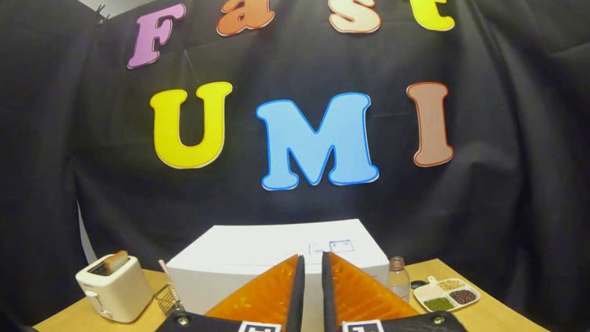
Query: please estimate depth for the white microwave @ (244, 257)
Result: 45.9 cm
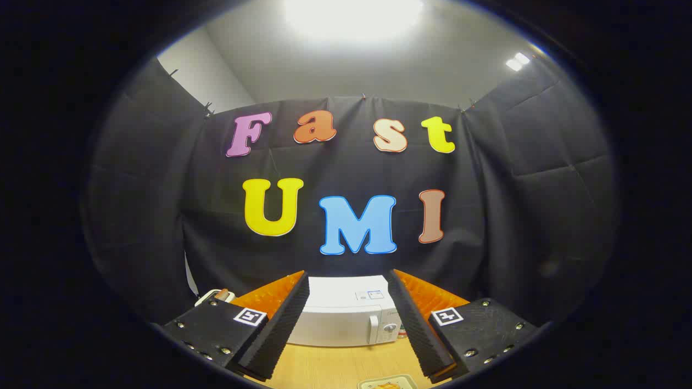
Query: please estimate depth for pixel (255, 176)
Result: 79.6 cm
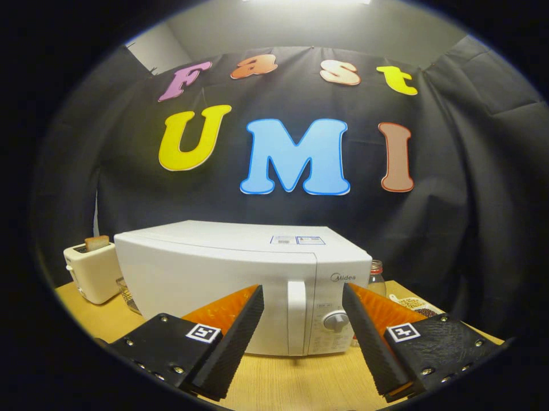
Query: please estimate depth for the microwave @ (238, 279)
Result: 20.3 cm
